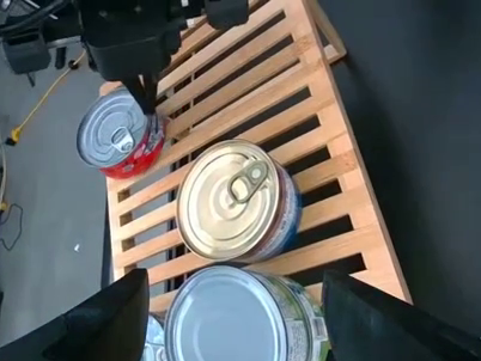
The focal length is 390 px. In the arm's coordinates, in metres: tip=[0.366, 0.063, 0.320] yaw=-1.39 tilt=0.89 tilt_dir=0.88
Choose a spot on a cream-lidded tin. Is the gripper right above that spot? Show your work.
Cream-lidded tin: at (236, 200)
Spot straight below the gripper: (441, 317)
Offset right in the picture ≈ -0.079 m
Offset up in the picture ≈ 0.074 m
Picture right, in the arm's axes = (cos(yaw), sin(yaw)) = (cos(-1.39), sin(-1.39)) = (0.180, -0.984)
Picture up, in the arm's axes = (-sin(yaw), cos(yaw)) = (0.984, 0.180)
Move = offset right · picture right + offset up · picture up = -0.079 · (0.180, -0.984) + 0.074 · (0.984, 0.180) = (0.059, 0.091) m
Target = tip + move = (0.366, 0.063) + (0.059, 0.091) = (0.425, 0.154) m
Length of the move = √(0.059² + 0.091²) = 0.108 m
Lined up (within 0.02 m)? 0.108 ≥ 0.02, so no
